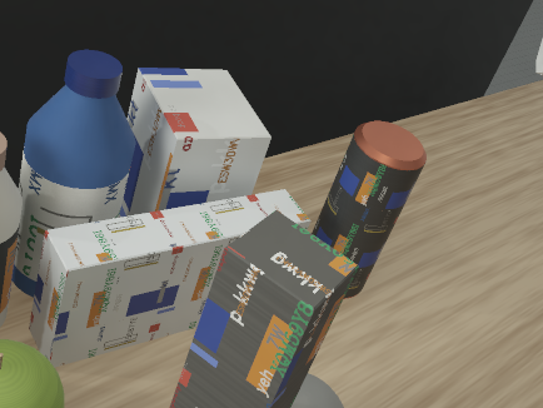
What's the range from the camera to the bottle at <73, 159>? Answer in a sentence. That's 45.6 centimetres.
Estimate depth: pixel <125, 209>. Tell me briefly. Maybe 57.2 centimetres.
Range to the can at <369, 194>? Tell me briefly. Around 53.6 centimetres.
